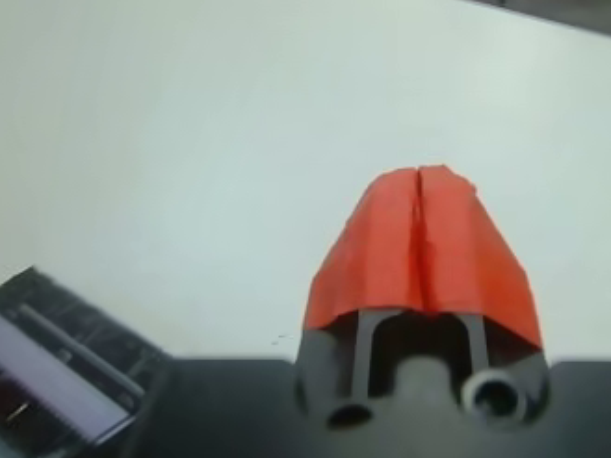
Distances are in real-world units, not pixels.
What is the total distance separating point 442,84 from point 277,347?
0.285m

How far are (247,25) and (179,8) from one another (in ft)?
0.275

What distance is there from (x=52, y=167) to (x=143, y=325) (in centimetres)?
15.4

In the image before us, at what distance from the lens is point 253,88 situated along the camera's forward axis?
44.4 cm

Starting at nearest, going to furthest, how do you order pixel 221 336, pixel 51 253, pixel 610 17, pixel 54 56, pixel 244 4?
pixel 221 336 < pixel 51 253 < pixel 54 56 < pixel 244 4 < pixel 610 17

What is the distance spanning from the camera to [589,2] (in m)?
2.534

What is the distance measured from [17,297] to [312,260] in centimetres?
12.4

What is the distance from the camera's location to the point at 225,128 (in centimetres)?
39.6

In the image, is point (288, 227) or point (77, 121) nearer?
point (288, 227)

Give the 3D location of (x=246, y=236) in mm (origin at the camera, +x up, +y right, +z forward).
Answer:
(-4, -30, 304)

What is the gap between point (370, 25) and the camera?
547 mm

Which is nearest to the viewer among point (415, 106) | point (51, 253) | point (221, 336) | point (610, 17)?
point (221, 336)

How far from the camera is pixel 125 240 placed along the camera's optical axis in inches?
12.20

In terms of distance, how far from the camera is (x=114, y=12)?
587 millimetres

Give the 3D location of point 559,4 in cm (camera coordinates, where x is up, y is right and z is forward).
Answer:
(109.6, 122.2, 251.4)

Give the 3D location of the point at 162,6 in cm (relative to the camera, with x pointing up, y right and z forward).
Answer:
(22.4, -14.0, 59.6)

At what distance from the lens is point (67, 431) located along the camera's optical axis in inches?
7.94

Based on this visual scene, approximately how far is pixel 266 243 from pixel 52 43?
340mm

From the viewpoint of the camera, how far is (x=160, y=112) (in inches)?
16.43

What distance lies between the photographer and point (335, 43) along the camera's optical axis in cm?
51.2

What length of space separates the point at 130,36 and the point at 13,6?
15.4cm

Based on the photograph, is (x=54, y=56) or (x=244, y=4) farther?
(x=244, y=4)

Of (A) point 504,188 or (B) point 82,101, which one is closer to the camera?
(A) point 504,188
